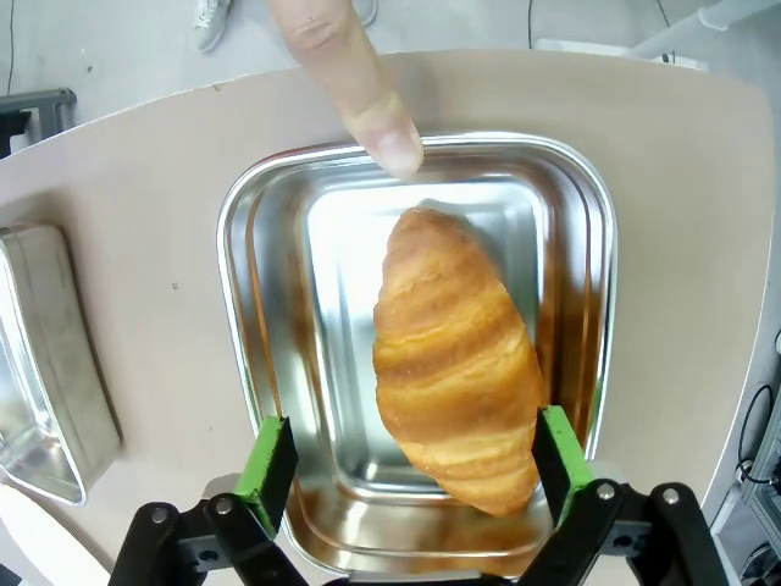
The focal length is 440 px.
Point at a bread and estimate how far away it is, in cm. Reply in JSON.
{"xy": [455, 358], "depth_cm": 13.9}
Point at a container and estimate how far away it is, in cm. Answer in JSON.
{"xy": [262, 368], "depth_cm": 16.0}
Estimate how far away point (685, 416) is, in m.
0.19
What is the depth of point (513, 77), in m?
0.15
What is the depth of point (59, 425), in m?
0.19
